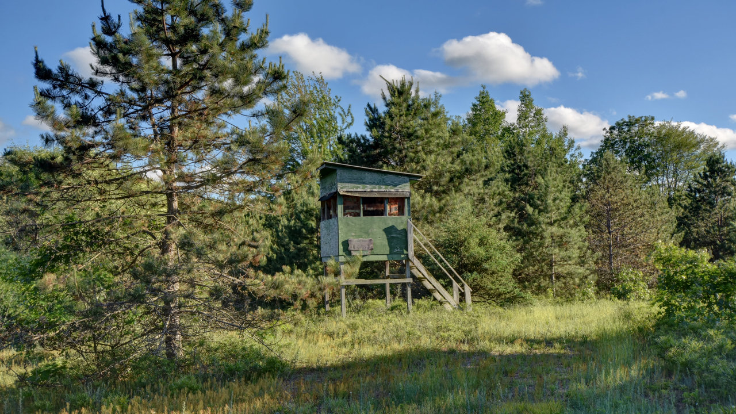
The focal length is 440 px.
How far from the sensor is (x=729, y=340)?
25.6 ft

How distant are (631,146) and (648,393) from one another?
143ft

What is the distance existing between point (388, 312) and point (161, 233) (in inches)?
377

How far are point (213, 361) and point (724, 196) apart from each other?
1399 inches

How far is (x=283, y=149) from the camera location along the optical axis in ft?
30.0

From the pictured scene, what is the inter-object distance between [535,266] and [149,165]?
1992cm

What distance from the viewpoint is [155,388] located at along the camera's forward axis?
7742mm

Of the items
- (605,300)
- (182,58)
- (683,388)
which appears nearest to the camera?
(683,388)

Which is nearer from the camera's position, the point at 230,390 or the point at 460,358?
the point at 230,390

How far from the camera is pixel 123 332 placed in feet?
28.6

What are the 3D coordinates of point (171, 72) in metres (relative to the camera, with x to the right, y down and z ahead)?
(-4.00, -2.72, 9.03)

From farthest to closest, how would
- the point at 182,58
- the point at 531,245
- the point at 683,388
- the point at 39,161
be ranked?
the point at 531,245 > the point at 182,58 > the point at 39,161 > the point at 683,388

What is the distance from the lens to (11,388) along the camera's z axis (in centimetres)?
911

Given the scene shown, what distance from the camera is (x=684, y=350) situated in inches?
300

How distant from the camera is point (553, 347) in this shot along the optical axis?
10227 millimetres

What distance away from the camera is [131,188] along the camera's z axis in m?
8.77

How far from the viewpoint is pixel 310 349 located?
441 inches

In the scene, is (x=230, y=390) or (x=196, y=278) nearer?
(x=230, y=390)

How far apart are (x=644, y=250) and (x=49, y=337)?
27.9m

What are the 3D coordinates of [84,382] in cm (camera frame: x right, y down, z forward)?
(-516, 319, 811)

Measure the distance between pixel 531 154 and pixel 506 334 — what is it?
16693 mm

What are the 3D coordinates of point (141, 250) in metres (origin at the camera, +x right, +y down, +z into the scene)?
(-4.89, 0.94, 9.61)

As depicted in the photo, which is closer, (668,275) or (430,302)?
(668,275)
